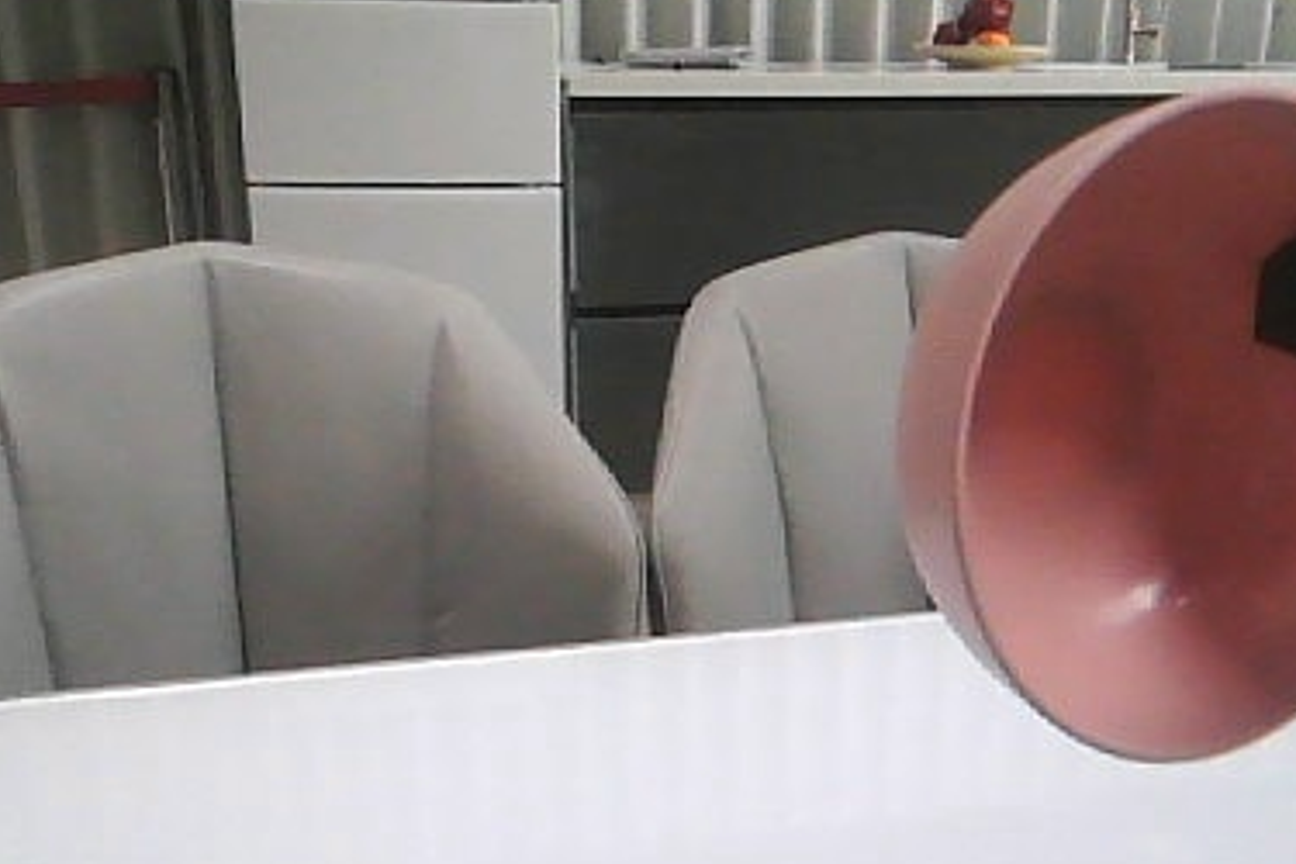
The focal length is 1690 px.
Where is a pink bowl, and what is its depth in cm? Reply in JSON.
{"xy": [1169, 516], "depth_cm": 38.9}
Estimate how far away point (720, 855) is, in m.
0.692
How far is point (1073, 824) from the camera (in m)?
0.723
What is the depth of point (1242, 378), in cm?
37.9
